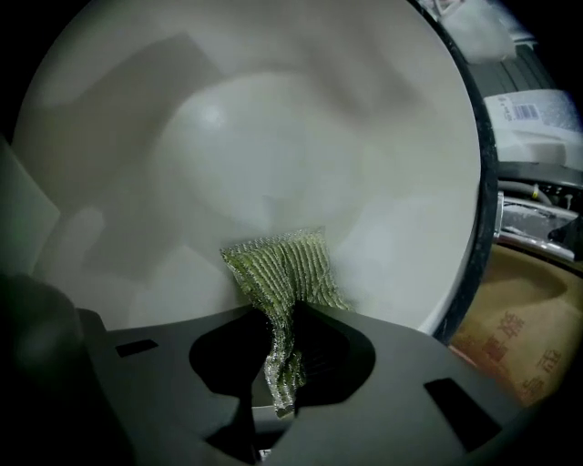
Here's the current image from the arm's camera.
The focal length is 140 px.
* **the scrubber at (284, 274)-the point at (320, 315) closer to camera:** the point at (320, 315)
* **the point at (389, 273) depth (from camera):** 110 millimetres
* **the point at (356, 238) to the scrubber at (284, 274) straight line:** 66 millimetres
* **distance from the point at (254, 173) to the point at (389, 273):** 145 millimetres
* **depth to the point at (279, 314):** 90 millimetres
* **camera-to-point at (356, 238) distance:** 109 millimetres
